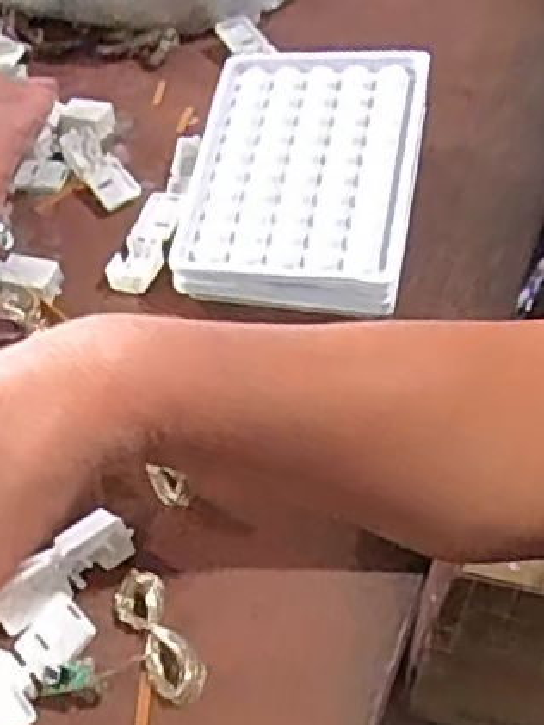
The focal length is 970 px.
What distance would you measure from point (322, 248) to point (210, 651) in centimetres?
17.7

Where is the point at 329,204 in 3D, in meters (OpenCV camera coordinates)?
(0.023, -0.067, 0.431)

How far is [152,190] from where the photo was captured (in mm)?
481

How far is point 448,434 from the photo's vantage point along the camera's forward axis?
1.054 feet

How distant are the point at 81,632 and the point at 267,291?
0.17 meters

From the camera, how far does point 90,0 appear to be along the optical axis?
1.775ft

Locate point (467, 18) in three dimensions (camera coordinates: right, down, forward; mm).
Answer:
(102, -184, 557)

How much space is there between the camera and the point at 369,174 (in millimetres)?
437

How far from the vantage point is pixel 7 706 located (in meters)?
0.30

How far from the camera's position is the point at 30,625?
0.32 meters

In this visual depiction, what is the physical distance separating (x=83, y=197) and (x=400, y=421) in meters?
0.24

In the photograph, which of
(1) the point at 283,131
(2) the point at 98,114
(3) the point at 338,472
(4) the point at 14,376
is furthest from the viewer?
(2) the point at 98,114

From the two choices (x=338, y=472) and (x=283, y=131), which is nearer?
(x=338, y=472)

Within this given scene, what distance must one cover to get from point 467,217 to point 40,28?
270 mm

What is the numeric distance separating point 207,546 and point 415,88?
0.24m

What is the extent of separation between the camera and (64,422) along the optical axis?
0.828 ft

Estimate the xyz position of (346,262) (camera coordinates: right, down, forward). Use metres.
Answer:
(0.029, -0.040, 0.410)

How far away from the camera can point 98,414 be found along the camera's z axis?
258mm

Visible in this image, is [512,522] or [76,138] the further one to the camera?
[76,138]

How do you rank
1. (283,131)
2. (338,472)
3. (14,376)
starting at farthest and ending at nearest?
(283,131) > (338,472) > (14,376)

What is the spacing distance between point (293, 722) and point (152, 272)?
0.690 ft

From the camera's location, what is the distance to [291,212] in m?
0.43
